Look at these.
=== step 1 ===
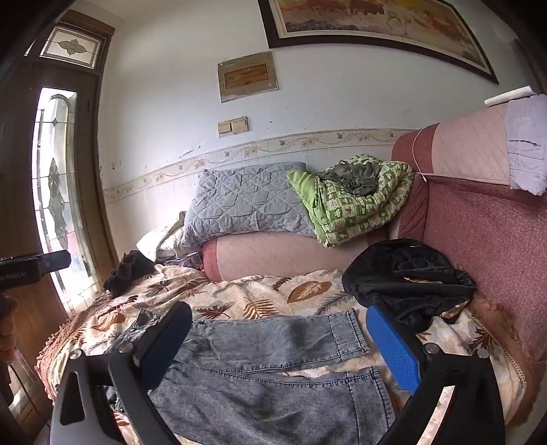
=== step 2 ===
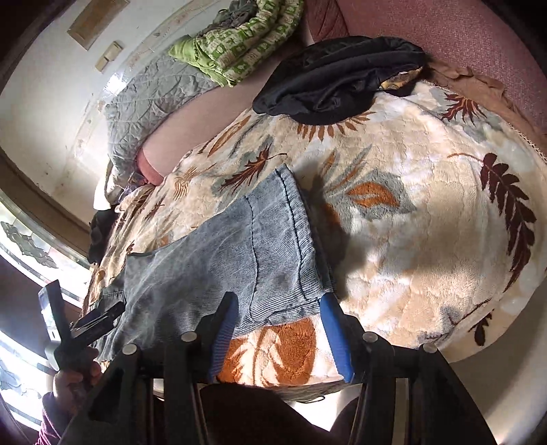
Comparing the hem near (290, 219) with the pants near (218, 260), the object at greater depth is the pants.
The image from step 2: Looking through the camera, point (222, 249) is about 0.241 metres away.
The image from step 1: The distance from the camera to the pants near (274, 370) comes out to 0.359 metres.
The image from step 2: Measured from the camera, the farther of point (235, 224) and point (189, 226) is point (189, 226).
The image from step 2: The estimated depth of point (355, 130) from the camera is 0.245 metres.
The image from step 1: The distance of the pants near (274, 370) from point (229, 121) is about 1.131 metres.
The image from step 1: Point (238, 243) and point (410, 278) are 0.657 metres apart.
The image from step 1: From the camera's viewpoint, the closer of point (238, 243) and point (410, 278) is point (410, 278).
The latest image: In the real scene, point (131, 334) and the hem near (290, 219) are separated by 0.321 metres, point to point.
